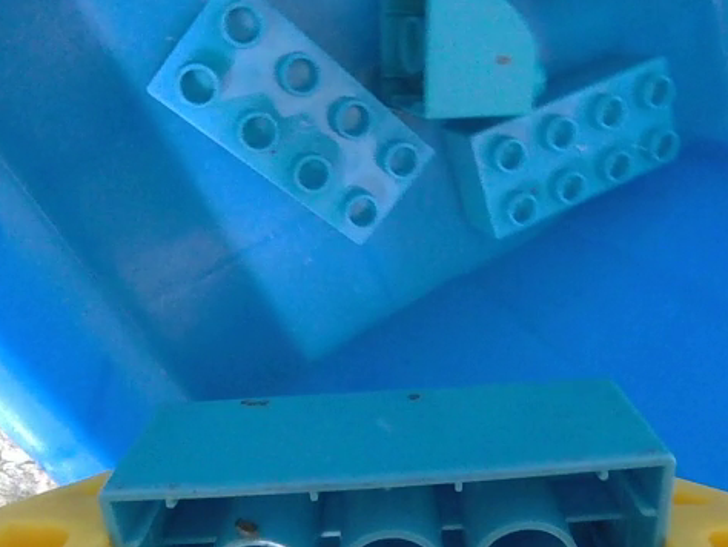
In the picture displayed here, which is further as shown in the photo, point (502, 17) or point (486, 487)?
point (502, 17)

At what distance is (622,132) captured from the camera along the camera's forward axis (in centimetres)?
17.0

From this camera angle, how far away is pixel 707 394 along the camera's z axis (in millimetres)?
121

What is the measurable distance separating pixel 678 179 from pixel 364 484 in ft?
0.531

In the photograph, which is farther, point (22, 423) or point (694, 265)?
point (694, 265)

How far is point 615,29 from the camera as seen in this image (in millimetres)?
178

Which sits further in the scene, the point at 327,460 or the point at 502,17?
the point at 502,17

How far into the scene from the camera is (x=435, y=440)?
2.98 inches

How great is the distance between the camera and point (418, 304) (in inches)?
7.51

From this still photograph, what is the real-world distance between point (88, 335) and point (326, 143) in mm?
73

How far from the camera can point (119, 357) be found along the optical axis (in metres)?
0.156

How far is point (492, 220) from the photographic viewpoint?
0.552ft

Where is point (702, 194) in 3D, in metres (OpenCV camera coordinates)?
(0.101, -0.023, 0.175)

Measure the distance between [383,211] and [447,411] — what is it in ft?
0.270

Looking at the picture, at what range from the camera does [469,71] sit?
0.448 ft

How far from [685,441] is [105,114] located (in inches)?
5.85

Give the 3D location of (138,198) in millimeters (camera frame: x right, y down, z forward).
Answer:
(-58, -19, 157)

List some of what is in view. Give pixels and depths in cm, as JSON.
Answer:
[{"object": "teal brick", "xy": [384, 443], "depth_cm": 7.6}, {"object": "teal plate", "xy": [292, 123], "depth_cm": 14.2}]
